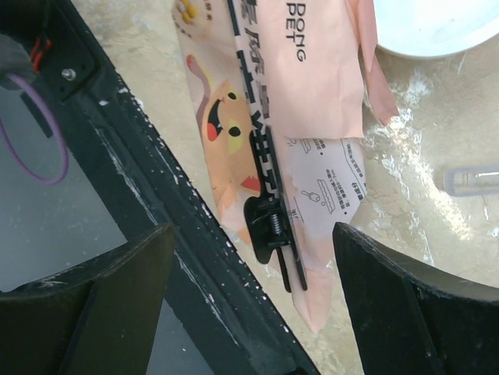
Left or right of the claw is the orange-pink litter bag at (274, 66)? right
What is the depth gap between the gripper fingertips and the orange-pink litter bag at (274, 66), along the approach direction only in m? 0.084
